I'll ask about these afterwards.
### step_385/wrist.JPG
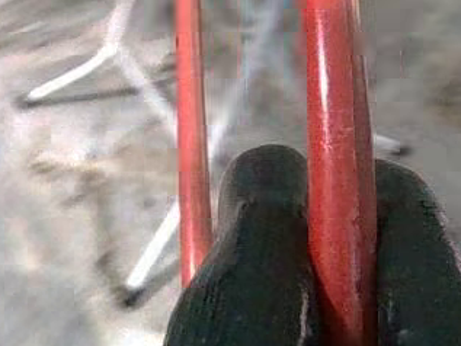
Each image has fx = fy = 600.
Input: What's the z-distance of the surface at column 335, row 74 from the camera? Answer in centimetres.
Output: The surface at column 335, row 74 sits about 7.0 cm away.
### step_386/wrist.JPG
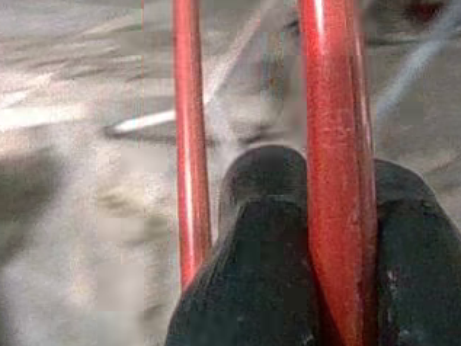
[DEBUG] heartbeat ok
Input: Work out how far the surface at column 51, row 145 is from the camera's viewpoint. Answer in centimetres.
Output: Approximately 125.2 cm.
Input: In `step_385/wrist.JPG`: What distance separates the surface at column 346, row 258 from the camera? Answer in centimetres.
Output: Depth: 6.4 cm.
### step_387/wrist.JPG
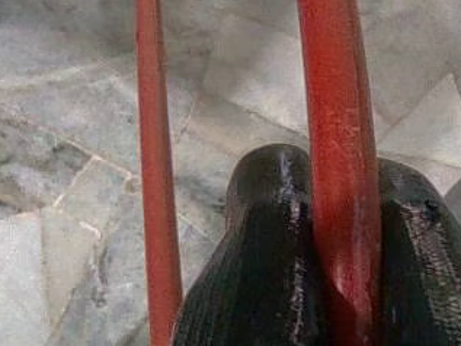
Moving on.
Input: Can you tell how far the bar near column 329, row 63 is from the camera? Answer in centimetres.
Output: Around 7.3 cm.
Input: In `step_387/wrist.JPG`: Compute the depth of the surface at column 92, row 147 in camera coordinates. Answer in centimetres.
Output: 85.2 cm, roughly.
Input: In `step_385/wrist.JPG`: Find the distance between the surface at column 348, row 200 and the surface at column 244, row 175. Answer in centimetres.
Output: Around 2.0 cm.
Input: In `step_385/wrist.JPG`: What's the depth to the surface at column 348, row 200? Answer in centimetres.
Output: Close to 6.5 cm.
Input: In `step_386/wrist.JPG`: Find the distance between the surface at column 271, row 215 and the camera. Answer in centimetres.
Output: Roughly 6.8 cm from the viewpoint.
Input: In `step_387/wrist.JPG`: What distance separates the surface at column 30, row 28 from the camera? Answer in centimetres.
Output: Somewhere near 92.4 cm.
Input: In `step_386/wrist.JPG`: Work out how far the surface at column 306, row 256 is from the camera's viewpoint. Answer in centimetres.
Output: The depth is 6.5 cm.
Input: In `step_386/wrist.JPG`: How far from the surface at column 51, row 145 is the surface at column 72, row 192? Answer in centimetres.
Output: 14.6 cm
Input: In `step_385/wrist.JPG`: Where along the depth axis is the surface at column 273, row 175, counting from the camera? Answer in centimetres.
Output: Around 7.8 cm.
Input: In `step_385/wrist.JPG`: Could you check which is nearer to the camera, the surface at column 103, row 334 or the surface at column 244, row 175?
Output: The surface at column 244, row 175, I think.
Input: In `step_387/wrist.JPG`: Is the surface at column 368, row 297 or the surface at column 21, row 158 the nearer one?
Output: The surface at column 368, row 297 is nearer the lens.
